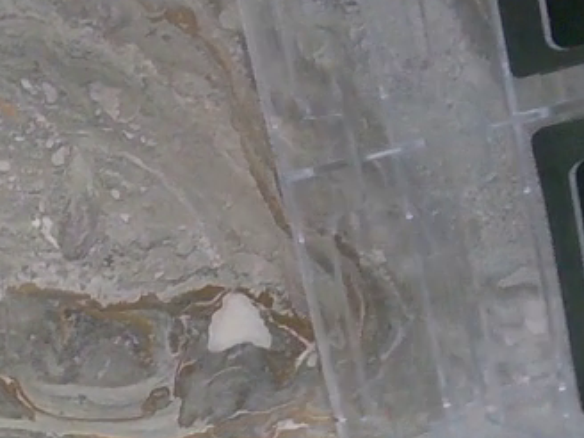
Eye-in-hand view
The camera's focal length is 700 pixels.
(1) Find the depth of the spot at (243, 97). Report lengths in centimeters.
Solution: Estimated at 21.6cm.
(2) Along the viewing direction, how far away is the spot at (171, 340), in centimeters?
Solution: Approximately 19.9cm.
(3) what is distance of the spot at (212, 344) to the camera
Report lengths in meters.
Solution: Close to 0.206m.
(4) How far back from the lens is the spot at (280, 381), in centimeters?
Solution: Roughly 21.7cm.
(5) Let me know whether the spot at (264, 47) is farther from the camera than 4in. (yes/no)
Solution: yes
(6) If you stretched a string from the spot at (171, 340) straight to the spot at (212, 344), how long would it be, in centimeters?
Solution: Around 1.3cm, point to point.
